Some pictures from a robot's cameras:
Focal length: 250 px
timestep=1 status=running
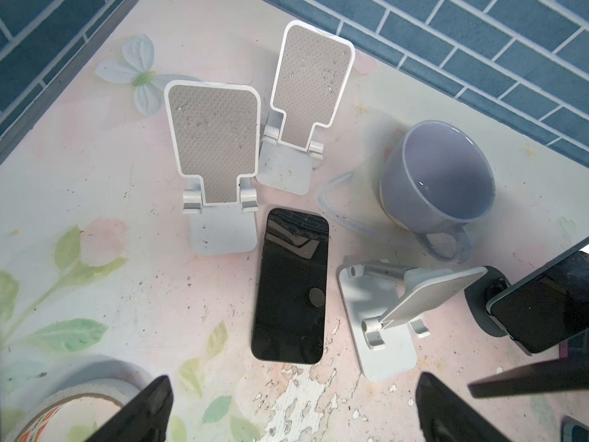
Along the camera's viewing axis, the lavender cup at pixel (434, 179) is 13.2 inches out.
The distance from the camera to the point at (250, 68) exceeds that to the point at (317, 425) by 5.7 inches.
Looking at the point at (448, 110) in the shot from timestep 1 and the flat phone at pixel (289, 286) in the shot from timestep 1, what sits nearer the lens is the flat phone at pixel (289, 286) in the shot from timestep 1.
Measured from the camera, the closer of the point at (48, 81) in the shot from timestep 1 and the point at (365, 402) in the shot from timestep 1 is the point at (365, 402) in the shot from timestep 1.
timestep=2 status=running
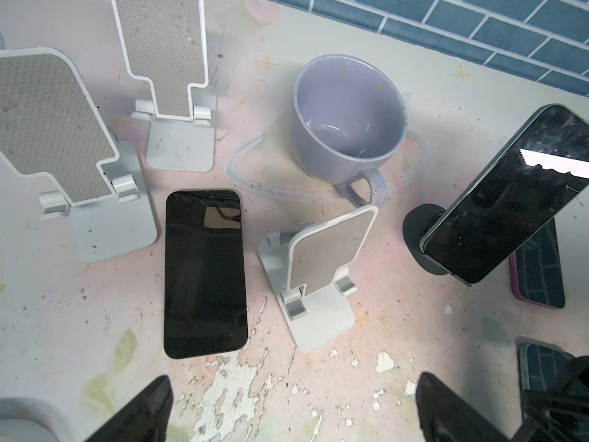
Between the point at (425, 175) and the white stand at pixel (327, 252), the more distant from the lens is the point at (425, 175).
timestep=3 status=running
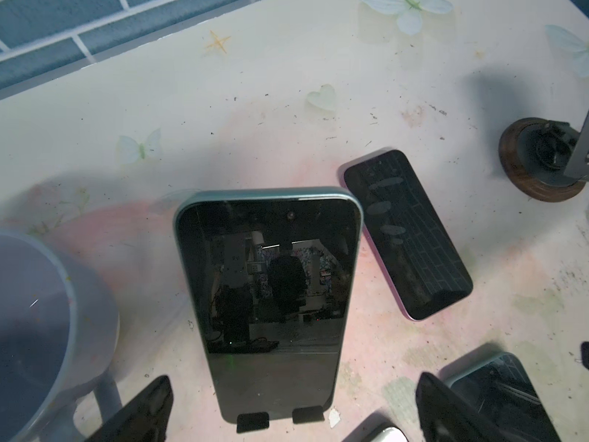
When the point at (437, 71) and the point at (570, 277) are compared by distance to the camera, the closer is the point at (570, 277).
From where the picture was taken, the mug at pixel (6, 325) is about 7.0 inches away.
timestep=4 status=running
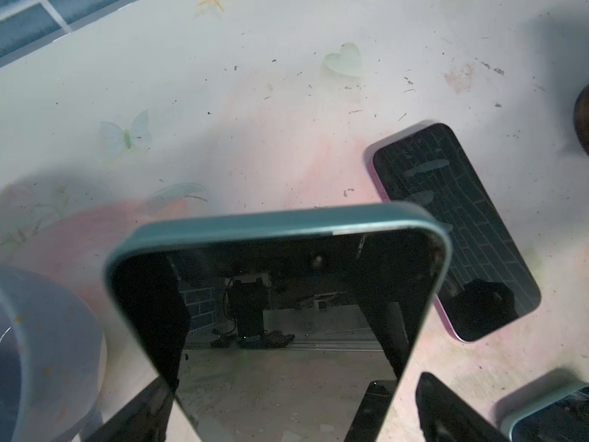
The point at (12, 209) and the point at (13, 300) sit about 5.5 inches from each other.
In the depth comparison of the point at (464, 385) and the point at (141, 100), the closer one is the point at (464, 385).
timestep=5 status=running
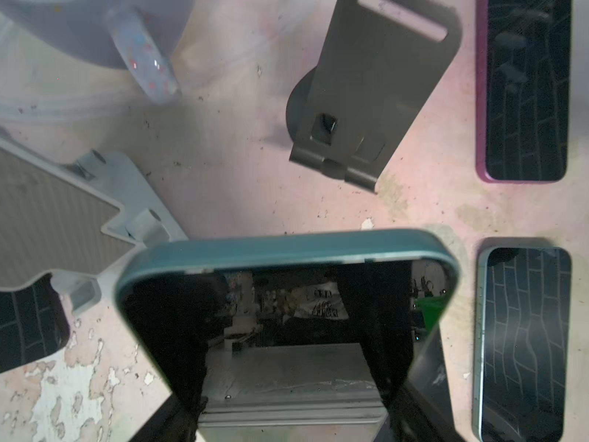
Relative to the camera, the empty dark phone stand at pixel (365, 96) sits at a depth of 5.0 inches.
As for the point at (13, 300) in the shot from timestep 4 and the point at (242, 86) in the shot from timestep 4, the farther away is the point at (242, 86) in the shot from timestep 4.
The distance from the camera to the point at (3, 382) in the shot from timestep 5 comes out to 6.5 inches.
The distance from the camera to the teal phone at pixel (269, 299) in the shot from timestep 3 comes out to 4.2 inches.
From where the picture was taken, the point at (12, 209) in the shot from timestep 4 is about 7.6 inches away.
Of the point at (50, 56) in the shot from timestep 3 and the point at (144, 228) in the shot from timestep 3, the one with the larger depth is the point at (50, 56) in the shot from timestep 3.
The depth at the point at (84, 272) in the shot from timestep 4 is 7.2 inches.
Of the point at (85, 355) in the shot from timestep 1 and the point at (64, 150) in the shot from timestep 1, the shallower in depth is the point at (85, 355) in the shot from timestep 1.
